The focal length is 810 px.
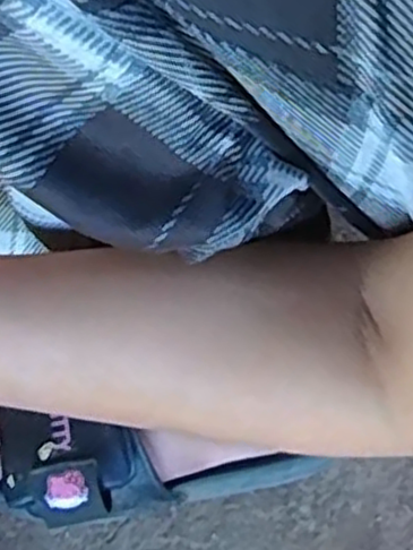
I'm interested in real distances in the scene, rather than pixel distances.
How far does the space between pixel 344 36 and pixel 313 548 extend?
418 mm

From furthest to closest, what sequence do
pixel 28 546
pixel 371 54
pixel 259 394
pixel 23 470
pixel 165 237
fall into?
pixel 28 546 > pixel 23 470 > pixel 259 394 > pixel 165 237 > pixel 371 54

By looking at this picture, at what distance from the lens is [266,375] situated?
0.255 m

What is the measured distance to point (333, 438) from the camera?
0.256 metres

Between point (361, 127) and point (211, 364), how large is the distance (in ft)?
0.286

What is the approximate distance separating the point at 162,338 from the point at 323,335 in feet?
0.166

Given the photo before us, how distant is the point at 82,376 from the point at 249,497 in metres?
0.315

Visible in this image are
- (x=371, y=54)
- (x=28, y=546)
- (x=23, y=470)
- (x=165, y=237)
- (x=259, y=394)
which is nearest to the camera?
(x=371, y=54)

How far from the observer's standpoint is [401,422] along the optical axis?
247 mm

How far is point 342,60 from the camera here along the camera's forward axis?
200 millimetres

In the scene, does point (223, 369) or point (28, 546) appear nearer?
point (223, 369)

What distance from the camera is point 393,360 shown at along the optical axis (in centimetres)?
24.4

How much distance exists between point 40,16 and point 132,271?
0.322 ft

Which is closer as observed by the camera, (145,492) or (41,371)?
(41,371)

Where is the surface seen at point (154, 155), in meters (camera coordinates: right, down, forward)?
(-0.015, -0.034, 0.230)

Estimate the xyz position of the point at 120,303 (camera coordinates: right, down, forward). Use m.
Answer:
(-0.028, 0.009, 0.261)

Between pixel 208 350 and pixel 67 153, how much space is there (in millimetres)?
78

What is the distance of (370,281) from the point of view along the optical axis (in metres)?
0.264

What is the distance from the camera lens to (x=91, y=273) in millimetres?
265

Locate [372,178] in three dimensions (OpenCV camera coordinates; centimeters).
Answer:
(4.9, -2.9, 24.5)

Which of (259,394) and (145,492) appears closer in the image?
(259,394)

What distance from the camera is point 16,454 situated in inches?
17.79

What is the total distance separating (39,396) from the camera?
10.49 inches
